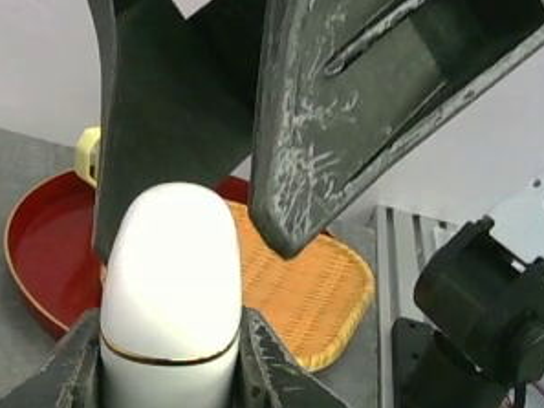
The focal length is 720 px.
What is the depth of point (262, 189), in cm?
13.8
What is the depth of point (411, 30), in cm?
15.6
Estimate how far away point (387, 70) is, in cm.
15.2
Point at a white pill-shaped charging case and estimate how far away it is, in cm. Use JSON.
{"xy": [169, 315], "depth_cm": 10.7}
